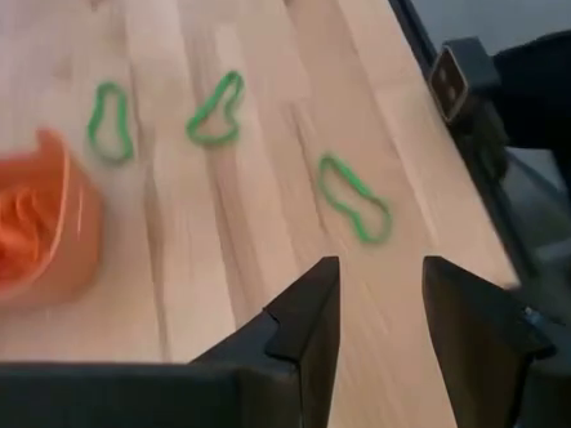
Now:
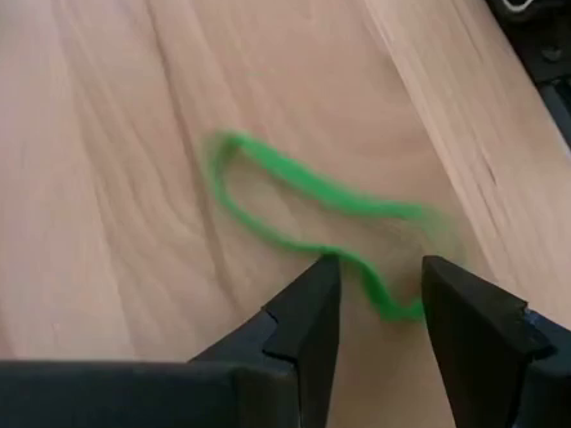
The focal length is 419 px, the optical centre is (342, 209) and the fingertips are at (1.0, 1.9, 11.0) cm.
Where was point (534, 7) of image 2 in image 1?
[453, 120]
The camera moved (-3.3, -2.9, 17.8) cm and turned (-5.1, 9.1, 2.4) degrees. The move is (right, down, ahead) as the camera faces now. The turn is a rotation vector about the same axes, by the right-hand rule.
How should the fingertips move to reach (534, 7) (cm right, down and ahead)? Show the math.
Same point in image 1: (453, 120)
Lens distortion: small
Corrected for the turn = (453, 120) rotated by (5.1, -9.1, -2.4) degrees = (381, 80)
Shift in x = 381 - 534 = -153 px
Pixels from centre = 381 - 342 = 39 px
Depth = (focal length × move right - pixels from centre × move ahead) / shift = (419 × (-3.3) - 39 × 17.8) / (-153) = (-1382.7 - 694.2) / (-153) = -2076.9 / (-153) = 13.6 cm
Right of the camera = (x - centre x) × depth / focal length = (534 - 342) × 13.6 / 419 = 6.2 cm
Down from the camera = (y - centre y) × depth / focal length = (7 - 209) × 13.6 / 419 = -6.6 cm
From the fingertips = (right, down, depth) - fingertips = (6.2, -6.6, 13.6) - (1.0, 1.9, 11.0) = (5.2, -8.5, 2.6) cm
Is that point where the fingertips would close? no
